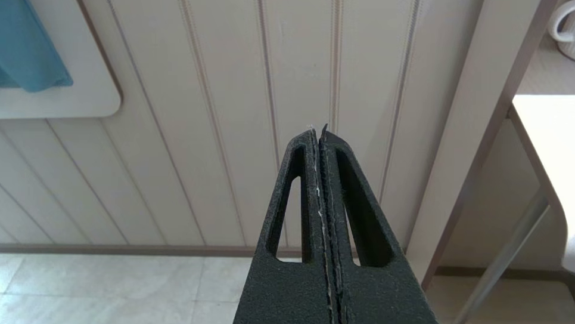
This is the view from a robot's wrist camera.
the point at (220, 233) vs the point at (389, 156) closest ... The point at (389, 156).
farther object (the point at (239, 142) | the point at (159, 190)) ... The point at (159, 190).
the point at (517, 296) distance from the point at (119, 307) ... 1.116 m.
